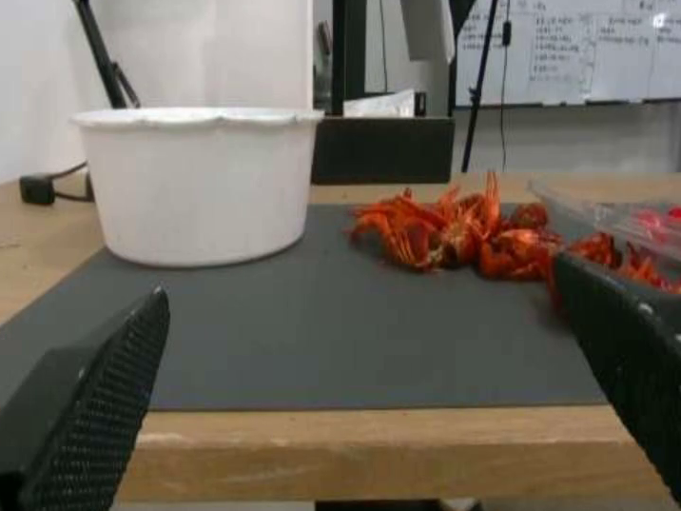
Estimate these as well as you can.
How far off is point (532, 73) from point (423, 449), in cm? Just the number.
275.9

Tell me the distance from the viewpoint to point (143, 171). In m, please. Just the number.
0.336

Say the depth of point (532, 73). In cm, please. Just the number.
260.9

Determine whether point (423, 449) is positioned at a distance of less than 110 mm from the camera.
No

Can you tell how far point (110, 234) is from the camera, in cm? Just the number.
37.1

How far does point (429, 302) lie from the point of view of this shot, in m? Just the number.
0.310

